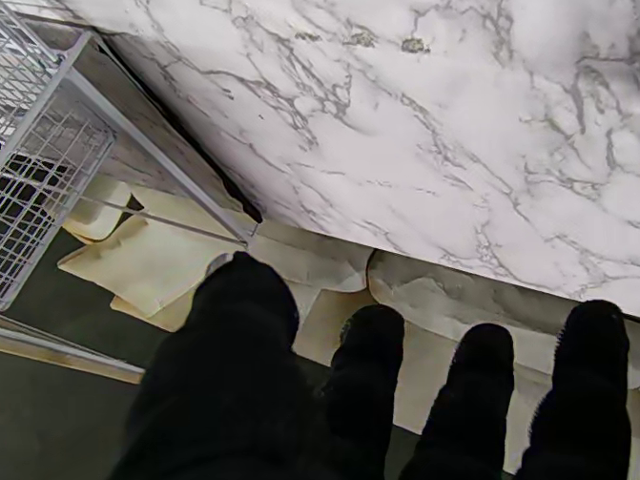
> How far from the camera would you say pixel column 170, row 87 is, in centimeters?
36.5 cm.
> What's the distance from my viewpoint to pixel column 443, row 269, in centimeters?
79.0 cm.
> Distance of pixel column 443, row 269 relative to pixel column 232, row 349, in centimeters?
74.5 cm.
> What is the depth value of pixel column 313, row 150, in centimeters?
36.3 cm.
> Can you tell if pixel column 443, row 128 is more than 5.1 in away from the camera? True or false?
True.
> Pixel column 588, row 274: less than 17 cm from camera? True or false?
False.
